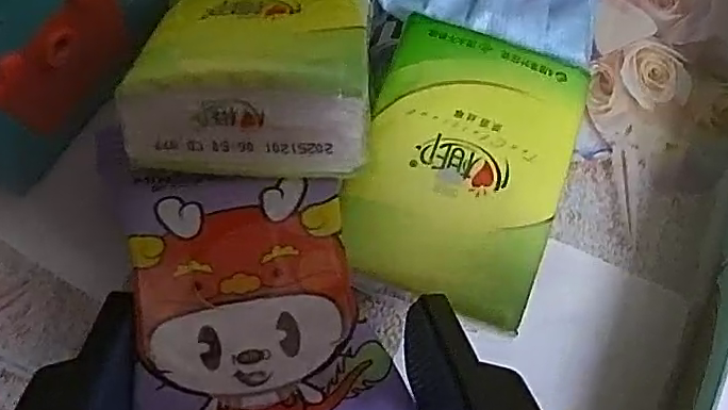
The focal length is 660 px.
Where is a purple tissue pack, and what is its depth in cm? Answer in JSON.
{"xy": [247, 344], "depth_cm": 10.9}
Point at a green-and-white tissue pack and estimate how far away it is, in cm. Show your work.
Location: (247, 66)
Edges: (134, 62), (368, 70)
Span in the image = √((368 - 134)² + (70 - 62)²) = 234 px
Real span ≈ 4.5 cm
Distance = focal length × real span / span in the image = 660 × 4.5 / 234 = 12.7 cm
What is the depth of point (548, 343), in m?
0.138
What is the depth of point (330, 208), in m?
0.122
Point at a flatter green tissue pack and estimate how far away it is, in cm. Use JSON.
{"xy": [455, 161], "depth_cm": 13.4}
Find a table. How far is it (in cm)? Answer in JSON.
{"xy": [629, 206], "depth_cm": 14.7}
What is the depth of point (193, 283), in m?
0.115
